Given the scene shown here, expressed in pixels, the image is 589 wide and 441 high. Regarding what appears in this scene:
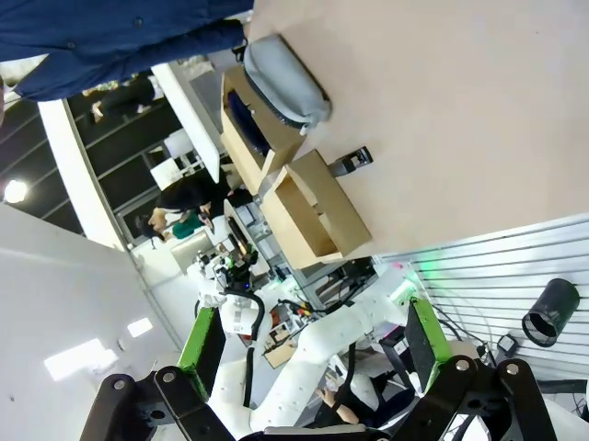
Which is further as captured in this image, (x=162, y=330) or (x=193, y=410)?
(x=162, y=330)

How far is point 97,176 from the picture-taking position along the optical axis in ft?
18.029

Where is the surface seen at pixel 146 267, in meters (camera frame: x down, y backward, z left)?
(0.723, -5.586, 2.620)

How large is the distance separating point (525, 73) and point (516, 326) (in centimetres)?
60.2

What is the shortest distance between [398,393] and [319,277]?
1.416 meters

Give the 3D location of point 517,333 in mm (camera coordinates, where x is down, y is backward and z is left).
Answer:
(245, -628, -521)

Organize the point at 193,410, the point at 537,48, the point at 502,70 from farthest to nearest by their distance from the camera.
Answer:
the point at 502,70 → the point at 537,48 → the point at 193,410

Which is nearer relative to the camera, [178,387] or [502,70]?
[178,387]

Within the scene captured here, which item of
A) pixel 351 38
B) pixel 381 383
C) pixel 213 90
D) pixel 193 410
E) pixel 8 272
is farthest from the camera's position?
pixel 213 90

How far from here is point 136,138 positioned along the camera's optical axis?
5822 millimetres

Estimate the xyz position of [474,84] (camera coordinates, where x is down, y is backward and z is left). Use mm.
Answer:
(-162, -315, -204)

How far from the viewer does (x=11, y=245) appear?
2.152m

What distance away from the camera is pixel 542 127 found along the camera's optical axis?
0.265 m

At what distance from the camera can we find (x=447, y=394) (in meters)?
0.082

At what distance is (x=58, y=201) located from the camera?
16.612ft

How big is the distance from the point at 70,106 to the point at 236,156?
645.0cm

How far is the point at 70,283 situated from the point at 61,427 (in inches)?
71.48

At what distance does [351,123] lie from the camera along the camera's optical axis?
1.885 feet

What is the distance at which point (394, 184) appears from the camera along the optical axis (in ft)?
1.850

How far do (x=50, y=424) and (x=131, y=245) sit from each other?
4594 millimetres

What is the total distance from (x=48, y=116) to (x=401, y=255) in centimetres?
683.1

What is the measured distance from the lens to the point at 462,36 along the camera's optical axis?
0.947 ft

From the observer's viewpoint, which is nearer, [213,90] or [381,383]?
[381,383]
